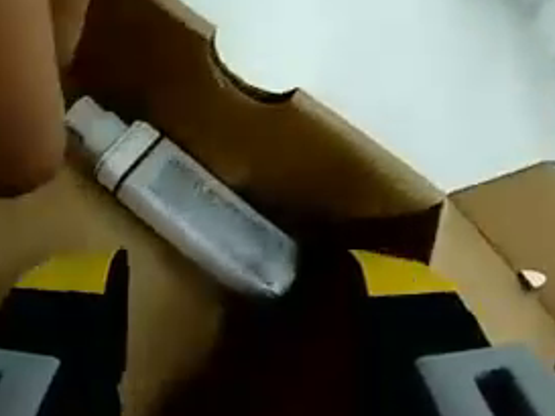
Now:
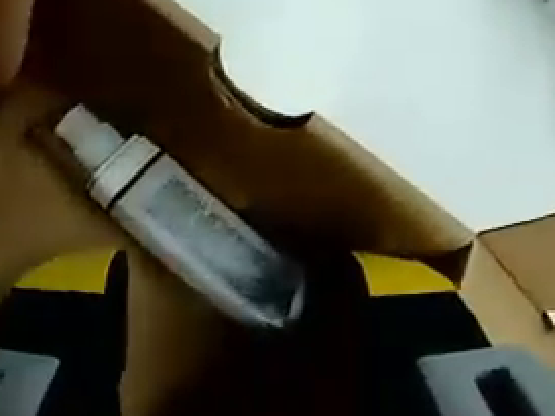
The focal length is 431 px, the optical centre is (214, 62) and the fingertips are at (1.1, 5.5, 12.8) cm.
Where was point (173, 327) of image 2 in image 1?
[174, 303]
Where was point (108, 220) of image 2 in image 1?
[115, 201]
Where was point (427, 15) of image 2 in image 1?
[400, 11]
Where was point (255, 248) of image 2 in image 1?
[250, 220]
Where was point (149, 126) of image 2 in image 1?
[150, 112]
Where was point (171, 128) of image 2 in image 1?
[170, 112]
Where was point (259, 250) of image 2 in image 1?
[254, 222]
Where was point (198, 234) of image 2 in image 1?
[197, 209]
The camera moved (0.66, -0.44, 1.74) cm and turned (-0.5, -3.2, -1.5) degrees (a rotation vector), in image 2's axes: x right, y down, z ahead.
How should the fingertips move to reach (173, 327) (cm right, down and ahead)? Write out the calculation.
In image 1: (174, 303)
Lens distortion: too large to triangulate
Depth by eye: about 13.6 cm
Right of the camera: about -1.5 cm
Down from the camera: about 9.8 cm
From the fingertips = (right, down, depth) - fingertips = (-1.5, 9.8, 13.6) - (1.1, 5.5, 12.8) = (-2.6, 4.3, 0.8) cm
Between the fingers? no
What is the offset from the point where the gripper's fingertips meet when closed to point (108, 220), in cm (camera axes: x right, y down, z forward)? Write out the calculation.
In image 1: (115, 201)
Lens distortion: noticeable, but triangulation still works here
With the camera's turn undone = (115, 201) rotated by (0.5, 3.2, 1.5) degrees = (137, 193)
Parallax in x = 137 - 108 = 29 px
Pixels from centre = 137 - 214 = -77 px
Depth = (focal length * move right - pixels from centre * move ahead) / parallax = (431 * 0.66 - (-77) * 1.74) / 29 = (284.46 - (-133.98)) / 29 = 418.44 / 29 = 14.4 cm
Right of the camera: about -3.8 cm
Down from the camera: about 5.7 cm
From the fingertips = (right, down, depth) - fingertips = (-3.8, 5.7, 14.4) - (1.1, 5.5, 12.8) = (-4.9, 0.2, 1.6) cm
Between the fingers? no
